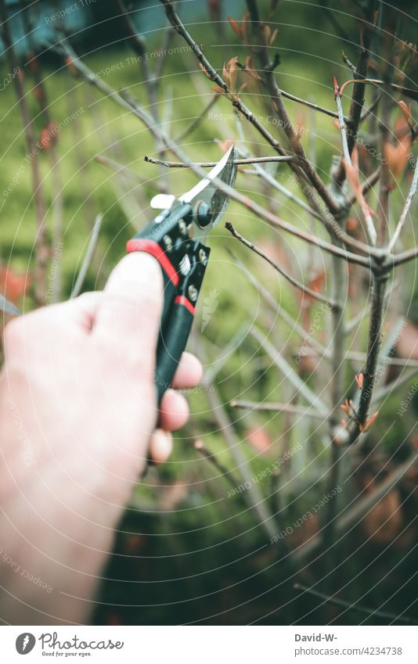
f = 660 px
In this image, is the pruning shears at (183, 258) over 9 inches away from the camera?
Yep
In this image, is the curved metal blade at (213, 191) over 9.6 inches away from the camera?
Yep
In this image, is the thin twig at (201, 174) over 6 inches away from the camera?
Yep
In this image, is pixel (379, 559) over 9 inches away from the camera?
Yep
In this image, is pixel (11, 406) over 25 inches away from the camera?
Nope
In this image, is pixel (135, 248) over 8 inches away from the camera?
Yep
